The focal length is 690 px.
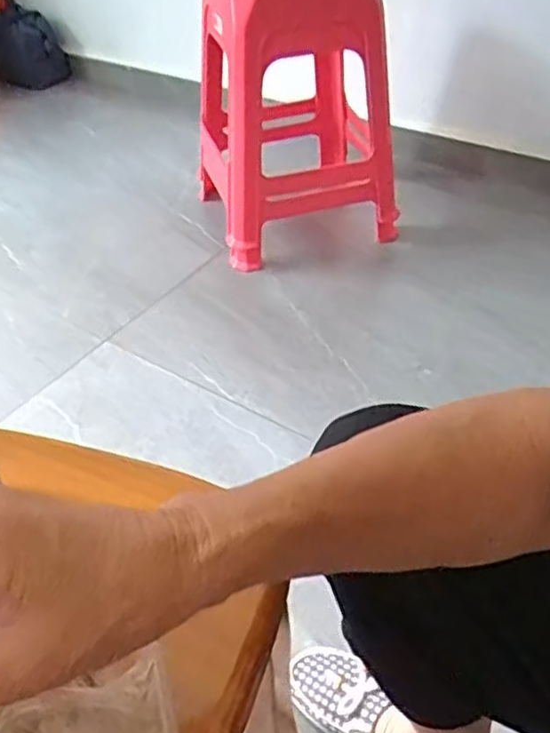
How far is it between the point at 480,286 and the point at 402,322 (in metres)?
0.179

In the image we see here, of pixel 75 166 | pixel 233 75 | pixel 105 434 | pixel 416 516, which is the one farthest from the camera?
pixel 75 166

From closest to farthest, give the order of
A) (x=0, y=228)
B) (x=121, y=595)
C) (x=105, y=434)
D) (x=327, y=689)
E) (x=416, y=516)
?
1. (x=121, y=595)
2. (x=416, y=516)
3. (x=327, y=689)
4. (x=105, y=434)
5. (x=0, y=228)

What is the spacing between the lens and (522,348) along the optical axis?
1185mm

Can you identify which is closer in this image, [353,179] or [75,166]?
[353,179]

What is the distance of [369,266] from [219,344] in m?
0.406

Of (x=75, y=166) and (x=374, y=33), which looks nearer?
(x=374, y=33)

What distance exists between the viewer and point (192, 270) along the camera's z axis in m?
1.420

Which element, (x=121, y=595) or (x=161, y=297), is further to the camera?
(x=161, y=297)

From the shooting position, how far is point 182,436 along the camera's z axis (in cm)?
107.8

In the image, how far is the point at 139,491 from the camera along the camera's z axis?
457 millimetres

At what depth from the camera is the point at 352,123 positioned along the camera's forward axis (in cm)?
159.2

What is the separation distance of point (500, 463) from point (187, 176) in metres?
1.552

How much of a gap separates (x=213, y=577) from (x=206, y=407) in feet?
2.810

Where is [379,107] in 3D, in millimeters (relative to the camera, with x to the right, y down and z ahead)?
(201, -495, 1312)

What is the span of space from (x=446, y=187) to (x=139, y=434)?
1031 mm

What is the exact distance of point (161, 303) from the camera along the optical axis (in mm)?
1346

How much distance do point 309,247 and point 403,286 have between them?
0.245 metres

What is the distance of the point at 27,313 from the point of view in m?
1.356

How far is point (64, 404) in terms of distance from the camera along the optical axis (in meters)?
1.146

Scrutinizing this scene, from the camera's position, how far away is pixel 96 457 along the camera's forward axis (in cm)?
48.0

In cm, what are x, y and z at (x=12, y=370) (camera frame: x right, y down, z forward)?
(-46.2, 0.8, 121.2)

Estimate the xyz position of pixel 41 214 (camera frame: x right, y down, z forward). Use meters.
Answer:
(-0.575, -0.374, 1.682)
